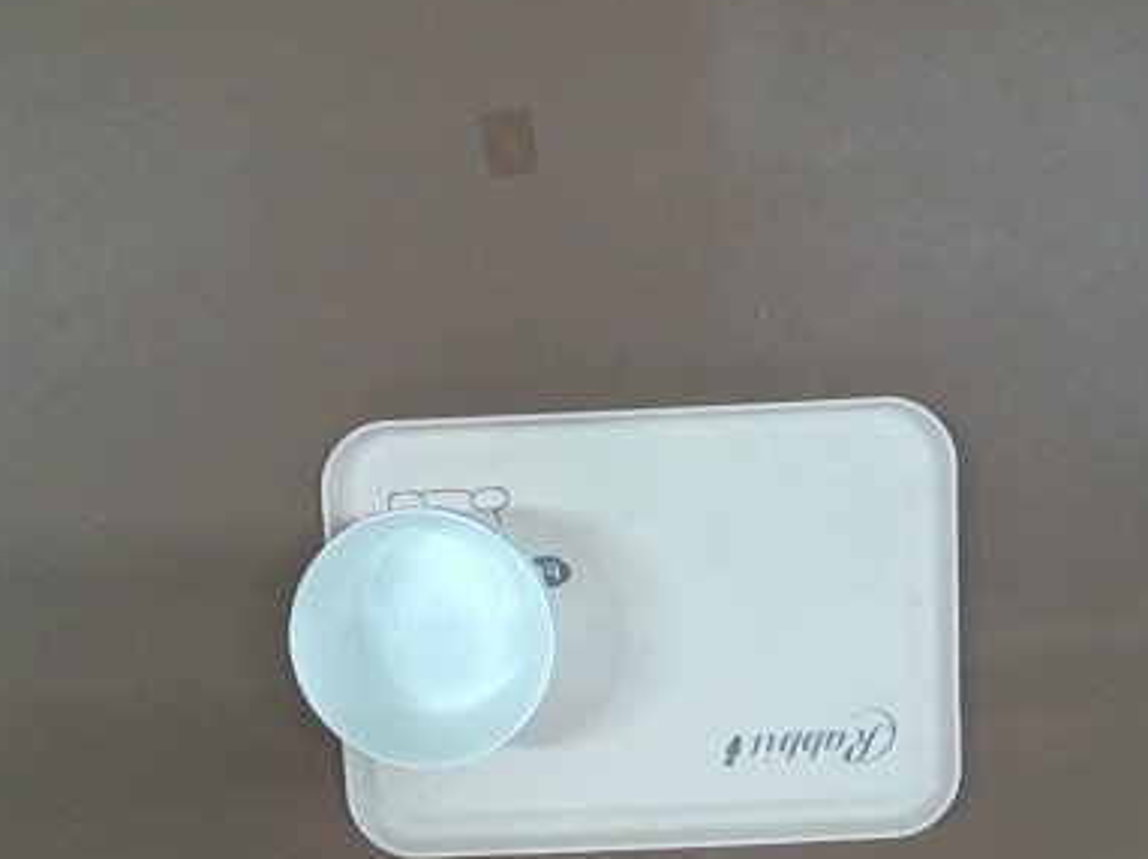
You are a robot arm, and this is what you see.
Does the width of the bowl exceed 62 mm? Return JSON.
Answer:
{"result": true}
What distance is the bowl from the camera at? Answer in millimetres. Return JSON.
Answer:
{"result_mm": 564}
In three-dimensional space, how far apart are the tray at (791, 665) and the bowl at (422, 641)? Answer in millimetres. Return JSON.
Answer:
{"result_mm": 182}
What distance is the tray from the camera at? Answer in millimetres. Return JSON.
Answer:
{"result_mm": 579}
